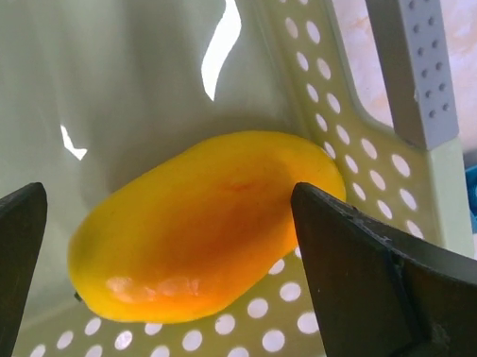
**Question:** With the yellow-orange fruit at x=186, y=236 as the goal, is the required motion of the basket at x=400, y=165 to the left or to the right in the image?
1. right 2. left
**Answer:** 2.

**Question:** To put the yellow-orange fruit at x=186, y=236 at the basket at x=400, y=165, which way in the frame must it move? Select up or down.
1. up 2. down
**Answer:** 1.

